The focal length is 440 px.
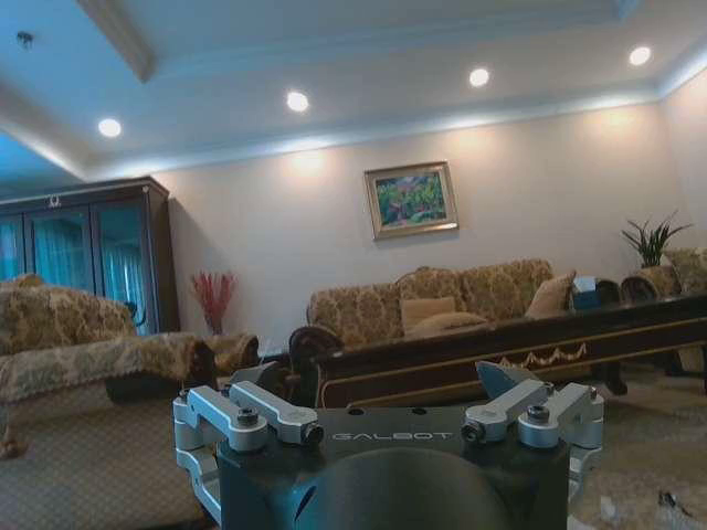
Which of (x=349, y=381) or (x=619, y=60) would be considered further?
(x=619, y=60)

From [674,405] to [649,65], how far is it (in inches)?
135.27

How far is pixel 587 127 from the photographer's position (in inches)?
165.98

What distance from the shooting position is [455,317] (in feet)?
9.998

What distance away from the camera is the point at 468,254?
399.6 centimetres

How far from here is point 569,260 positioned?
13.134 ft

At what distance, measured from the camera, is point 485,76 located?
147.44 inches

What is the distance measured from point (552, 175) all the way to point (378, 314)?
7.180 ft

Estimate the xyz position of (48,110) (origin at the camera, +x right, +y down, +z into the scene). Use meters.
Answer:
(-2.326, -1.208, 3.257)

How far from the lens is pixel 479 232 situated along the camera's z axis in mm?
4030

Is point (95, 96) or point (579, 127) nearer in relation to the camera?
point (95, 96)

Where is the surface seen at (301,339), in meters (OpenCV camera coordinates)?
(-0.363, 0.455, 2.883)

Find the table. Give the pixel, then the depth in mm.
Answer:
[519,358], 1720 mm

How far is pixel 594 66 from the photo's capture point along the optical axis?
3.885 metres

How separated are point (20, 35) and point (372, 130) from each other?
2.673 m

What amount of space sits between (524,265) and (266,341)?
2308mm

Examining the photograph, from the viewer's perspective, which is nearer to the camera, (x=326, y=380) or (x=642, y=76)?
(x=326, y=380)

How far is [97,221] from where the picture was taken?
11.674 ft
